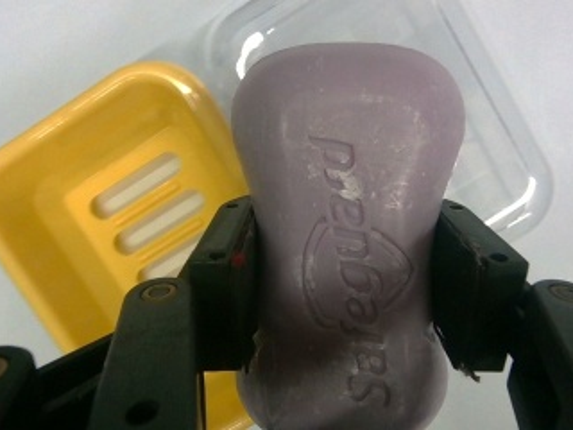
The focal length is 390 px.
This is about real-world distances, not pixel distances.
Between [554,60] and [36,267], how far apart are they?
21.5 cm

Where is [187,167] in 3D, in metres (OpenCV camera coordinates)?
(-0.039, -0.019, 0.156)

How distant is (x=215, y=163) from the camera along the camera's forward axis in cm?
15.5

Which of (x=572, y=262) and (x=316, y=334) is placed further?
(x=572, y=262)

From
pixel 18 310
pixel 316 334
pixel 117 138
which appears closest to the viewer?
pixel 316 334

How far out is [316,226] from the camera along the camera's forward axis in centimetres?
6.8

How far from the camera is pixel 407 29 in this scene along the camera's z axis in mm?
154

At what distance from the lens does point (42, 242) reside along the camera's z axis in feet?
0.492

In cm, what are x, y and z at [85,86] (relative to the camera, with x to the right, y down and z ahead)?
(-8.3, -5.3, 16.4)

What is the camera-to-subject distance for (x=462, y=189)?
0.160 metres

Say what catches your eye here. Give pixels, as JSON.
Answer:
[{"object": "clear plastic dish", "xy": [498, 162]}]

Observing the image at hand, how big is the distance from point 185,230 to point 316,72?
0.352 ft

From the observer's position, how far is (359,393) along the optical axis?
0.071 m

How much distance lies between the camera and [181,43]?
15.9 cm

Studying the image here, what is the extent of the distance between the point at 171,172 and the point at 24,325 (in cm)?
10.0

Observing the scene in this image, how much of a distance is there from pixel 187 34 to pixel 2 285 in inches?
5.36

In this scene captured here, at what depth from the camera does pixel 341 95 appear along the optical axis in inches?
2.60

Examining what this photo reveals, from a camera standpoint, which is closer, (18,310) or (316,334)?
(316,334)
